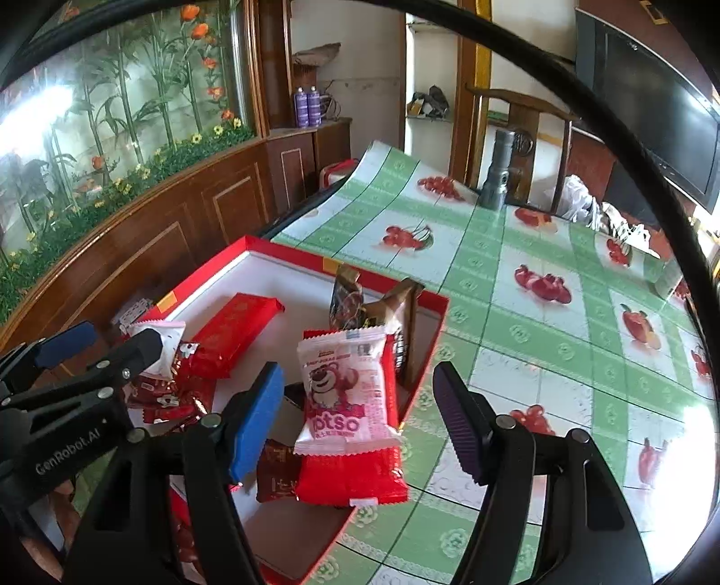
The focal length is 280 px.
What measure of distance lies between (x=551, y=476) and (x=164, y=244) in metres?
1.079

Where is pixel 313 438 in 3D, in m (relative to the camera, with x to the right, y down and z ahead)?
(-0.022, 0.072, 0.127)

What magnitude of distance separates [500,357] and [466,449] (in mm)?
179

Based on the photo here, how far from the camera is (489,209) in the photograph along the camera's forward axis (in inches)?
17.39

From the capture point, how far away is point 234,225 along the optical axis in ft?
3.661

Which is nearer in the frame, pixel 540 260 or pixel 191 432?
pixel 191 432

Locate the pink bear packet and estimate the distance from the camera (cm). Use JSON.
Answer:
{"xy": [347, 389], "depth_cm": 13.4}

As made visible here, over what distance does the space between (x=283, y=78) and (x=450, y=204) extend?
125.8 centimetres

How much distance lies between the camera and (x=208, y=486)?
1.89 inches

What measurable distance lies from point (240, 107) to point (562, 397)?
4.586ft

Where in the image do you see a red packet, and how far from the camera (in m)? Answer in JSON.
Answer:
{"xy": [351, 477], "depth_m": 0.126}

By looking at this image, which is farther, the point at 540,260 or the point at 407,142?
the point at 407,142

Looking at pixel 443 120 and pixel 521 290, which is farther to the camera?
pixel 443 120

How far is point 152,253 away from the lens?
30.03 inches

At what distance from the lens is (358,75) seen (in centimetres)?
120.9

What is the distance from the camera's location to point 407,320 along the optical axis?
198 mm

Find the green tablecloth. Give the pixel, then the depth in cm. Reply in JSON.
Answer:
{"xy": [518, 315], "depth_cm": 26.0}

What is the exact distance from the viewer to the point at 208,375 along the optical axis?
186 millimetres

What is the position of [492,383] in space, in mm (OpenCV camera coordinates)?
(114, 73, 207)

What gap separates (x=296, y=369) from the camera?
21.8 centimetres
